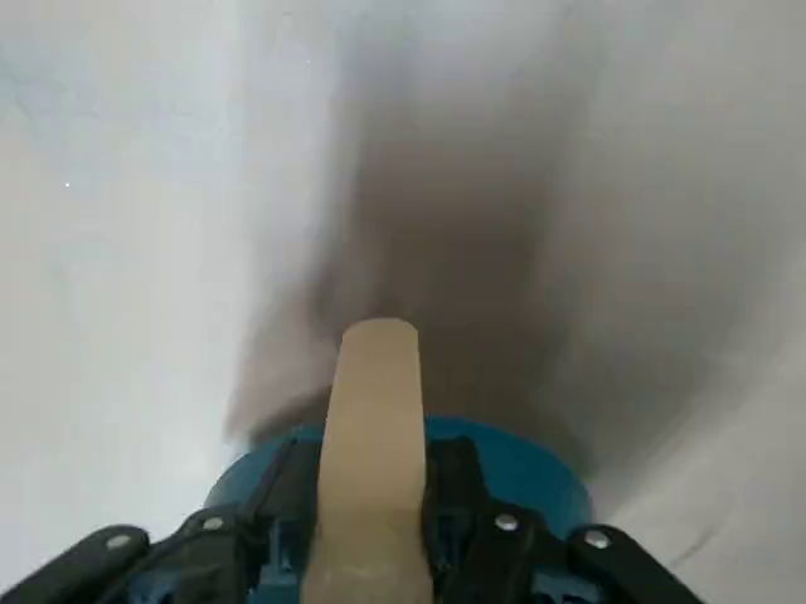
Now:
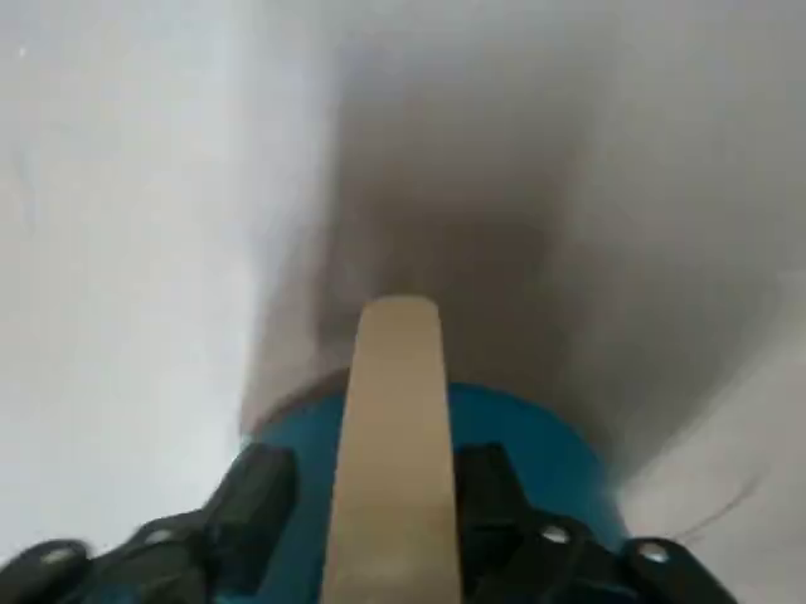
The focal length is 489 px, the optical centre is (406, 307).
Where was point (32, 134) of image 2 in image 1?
[69, 243]
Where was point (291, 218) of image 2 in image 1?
[292, 310]
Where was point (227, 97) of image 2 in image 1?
[239, 216]
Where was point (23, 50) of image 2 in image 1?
[68, 182]
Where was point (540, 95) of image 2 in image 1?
[506, 216]
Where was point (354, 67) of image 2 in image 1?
[348, 194]
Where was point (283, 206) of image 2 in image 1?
[286, 301]
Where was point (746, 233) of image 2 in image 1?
[687, 322]
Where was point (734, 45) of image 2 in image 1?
[664, 182]
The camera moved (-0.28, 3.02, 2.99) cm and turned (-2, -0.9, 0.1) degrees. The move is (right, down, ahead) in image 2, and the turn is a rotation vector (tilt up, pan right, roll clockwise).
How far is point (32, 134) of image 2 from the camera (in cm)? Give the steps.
Match in image 1: (69, 243)
Lens distortion: small
Without the rotation = (69, 243) rotated by (2, 0.9, -0.1) degrees = (78, 227)
Shift in y = 227 - 134 = 93 px
Pixels from centre = 227 - 307 = -80 px
Depth = (focal length * move down - pixels from centre * move ahead) / shift = (489 * 3.02 - (-80) * 2.99) / 93 = (1476.78 - (-239.2)) / 93 = 1715.98 / 93 = 18.5 cm
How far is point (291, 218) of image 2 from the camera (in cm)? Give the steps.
Match in image 1: (292, 310)
Lens distortion: small
Without the rotation = (292, 310) rotated by (2, 0.9, -0.1) degrees = (300, 293)
Shift in y = 293 - 218 = 75 px
Pixels from centre = 293 - 307 = -14 px
Depth = (focal length * move down - pixels from centre * move ahead) / shift = (489 * 3.02 - (-14) * 2.99) / 75 = (1476.78 - (-41.86)) / 75 = 1518.64 / 75 = 20.2 cm
